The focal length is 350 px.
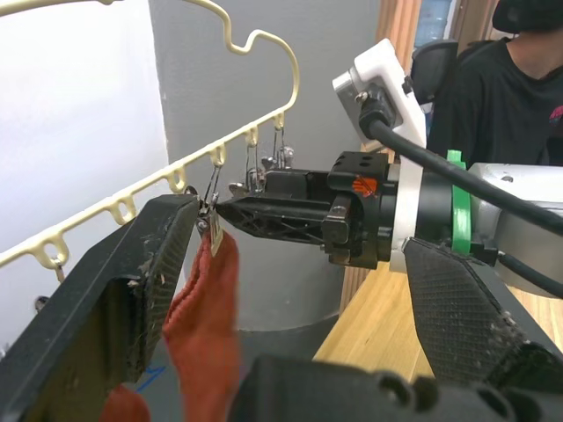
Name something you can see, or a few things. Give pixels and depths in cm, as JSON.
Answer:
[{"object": "seated person", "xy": [519, 88], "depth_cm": 89.0}]

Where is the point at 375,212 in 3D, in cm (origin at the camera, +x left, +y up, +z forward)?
(-4.6, -0.1, 17.0)

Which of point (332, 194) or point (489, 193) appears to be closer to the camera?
point (489, 193)

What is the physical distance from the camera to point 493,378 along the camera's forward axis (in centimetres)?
6.7

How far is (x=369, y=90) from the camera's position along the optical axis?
0.498 ft

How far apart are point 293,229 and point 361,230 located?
0.034 meters

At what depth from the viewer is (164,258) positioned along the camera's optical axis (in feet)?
0.237

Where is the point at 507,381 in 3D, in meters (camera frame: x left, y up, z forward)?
(-0.043, -0.032, 0.065)

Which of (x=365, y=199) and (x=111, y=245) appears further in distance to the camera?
(x=365, y=199)

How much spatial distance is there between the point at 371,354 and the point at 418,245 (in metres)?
0.318

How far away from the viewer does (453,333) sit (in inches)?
3.08

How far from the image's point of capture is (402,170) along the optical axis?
16.9 cm

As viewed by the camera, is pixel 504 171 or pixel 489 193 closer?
pixel 489 193

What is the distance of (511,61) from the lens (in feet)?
2.912

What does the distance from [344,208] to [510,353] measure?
106 mm

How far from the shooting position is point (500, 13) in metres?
0.871

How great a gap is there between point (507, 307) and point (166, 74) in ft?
3.272

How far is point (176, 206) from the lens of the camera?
0.274 ft
